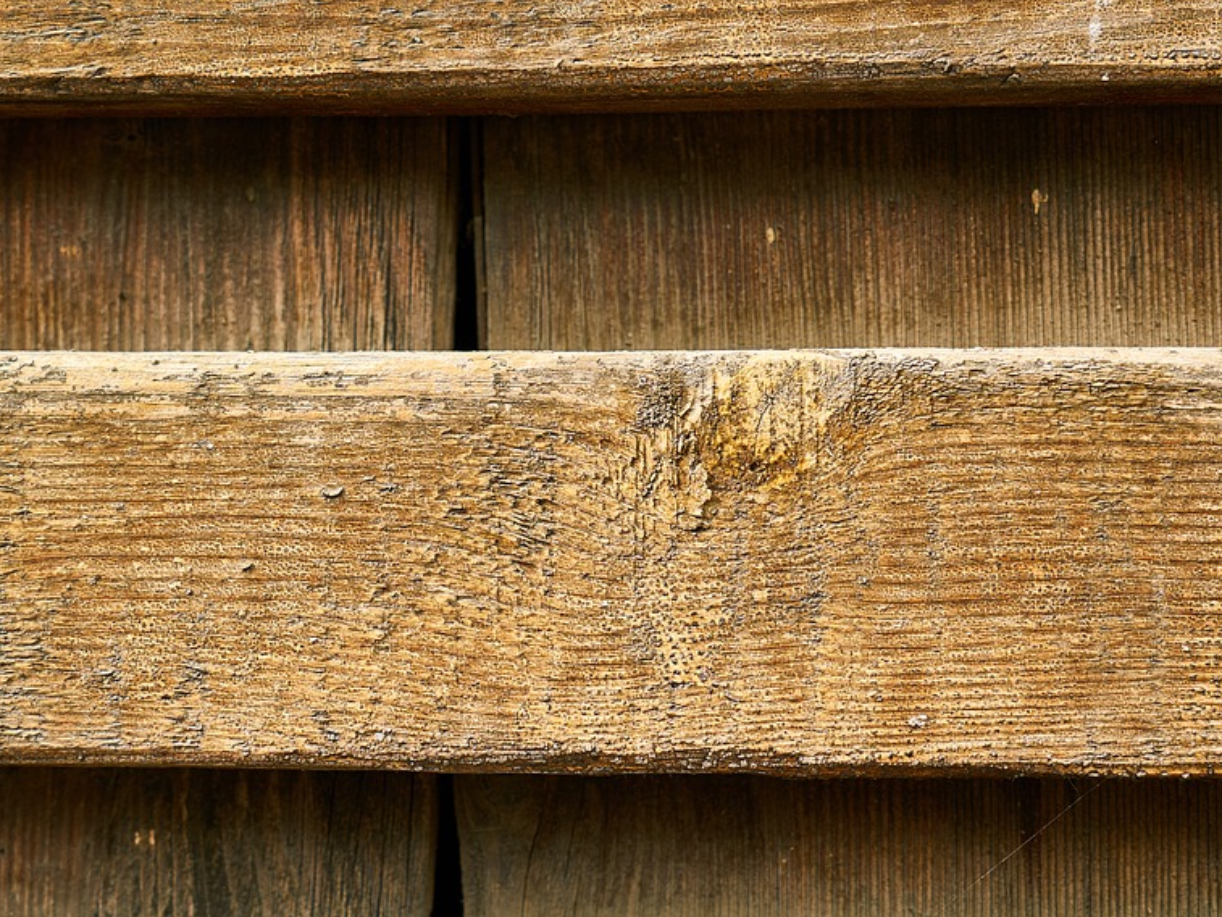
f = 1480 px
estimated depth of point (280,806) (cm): 25.5
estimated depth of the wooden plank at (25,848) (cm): 25.4
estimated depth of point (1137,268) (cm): 25.2
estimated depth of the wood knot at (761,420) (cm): 23.1
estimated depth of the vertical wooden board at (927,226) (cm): 25.2
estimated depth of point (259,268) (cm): 25.5
